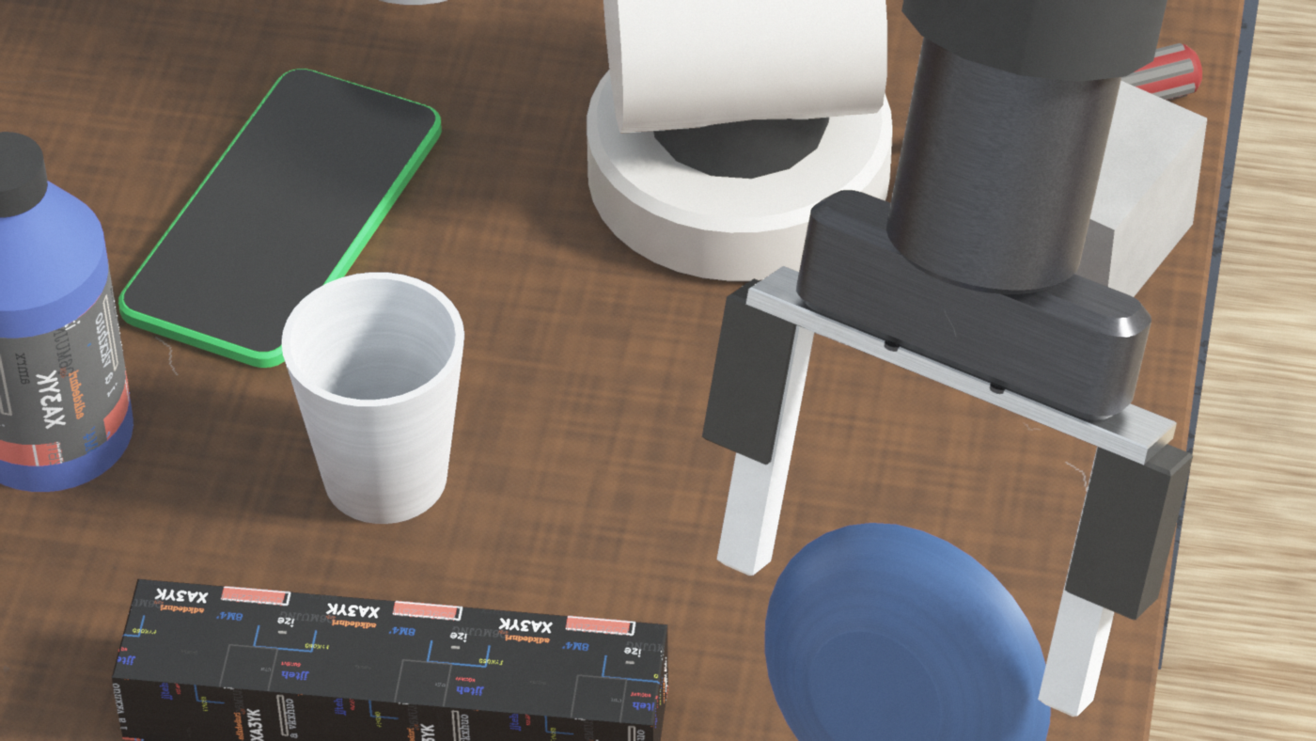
| the box at pixel [379, 670] depth estimate | 4.4 feet |
| the spot at [125, 167] observed depth | 5.1 feet |
| farther item, the spot at [958, 650] vs the phone at pixel [279, 214] | the phone at pixel [279, 214] |
| line length the cup at pixel [377, 360] to the phone at pixel [279, 214] | 0.4 feet |
| depth at the spot at [1076, 450] | 4.8 feet |
| camera range to the cup at pixel [377, 360] | 4.7 feet |
| est. distance the spot at [289, 47] to the box at pixel [379, 670] | 1.2 feet |
| distant one of the spot at [367, 675], the spot at [1055, 47] | the spot at [367, 675] |
